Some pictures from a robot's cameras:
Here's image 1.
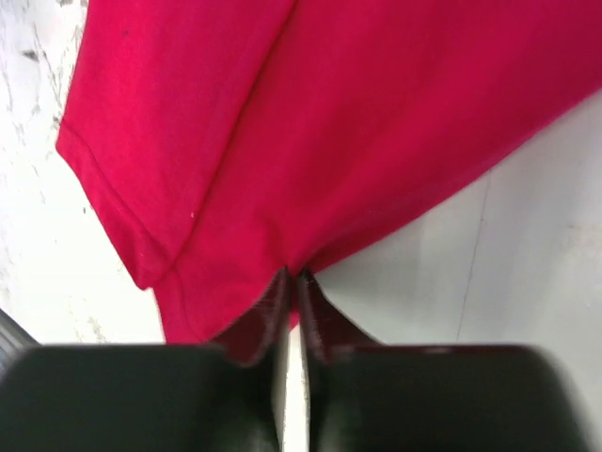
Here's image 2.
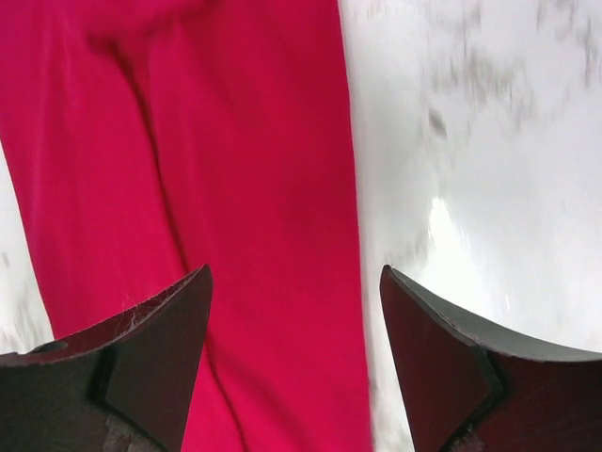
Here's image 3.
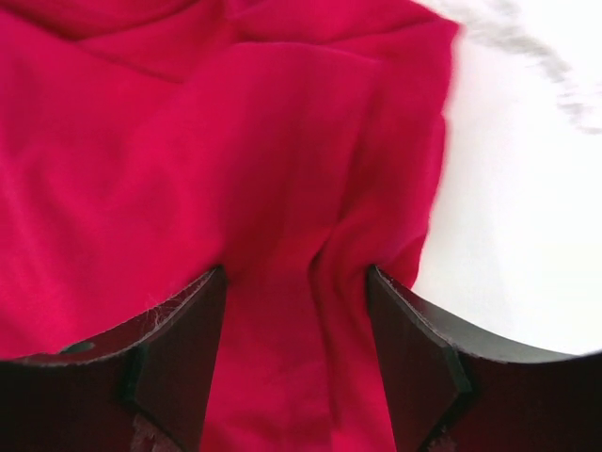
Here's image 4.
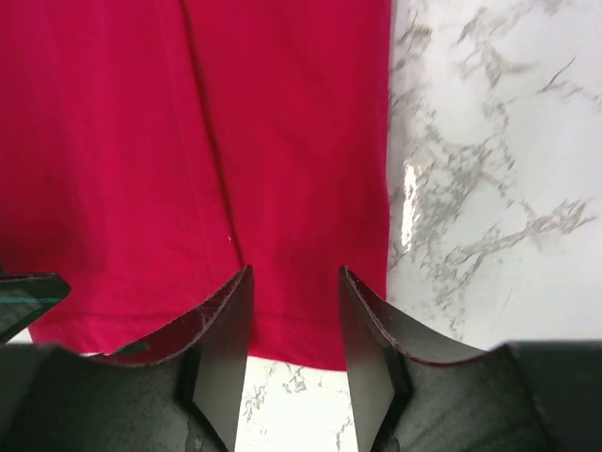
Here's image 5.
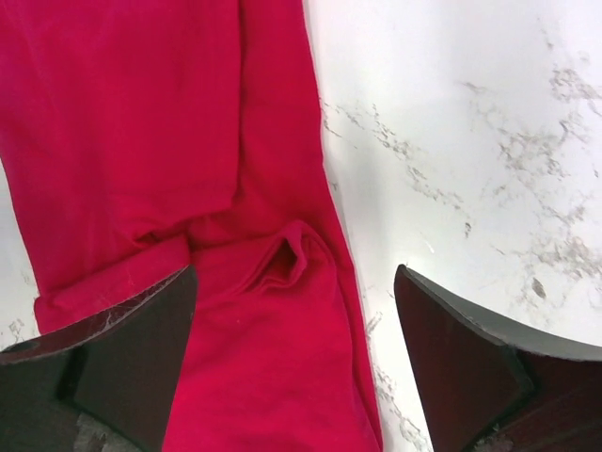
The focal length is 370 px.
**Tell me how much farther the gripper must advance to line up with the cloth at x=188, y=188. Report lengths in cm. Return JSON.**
{"value_cm": 8.9}

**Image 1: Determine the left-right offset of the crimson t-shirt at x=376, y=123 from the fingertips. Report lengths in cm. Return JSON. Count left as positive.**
{"left_cm": -2.7}

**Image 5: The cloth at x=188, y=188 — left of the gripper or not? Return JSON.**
{"value": true}

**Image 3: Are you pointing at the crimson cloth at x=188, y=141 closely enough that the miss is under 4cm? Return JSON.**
{"value": false}

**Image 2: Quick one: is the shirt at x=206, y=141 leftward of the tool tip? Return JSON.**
{"value": true}

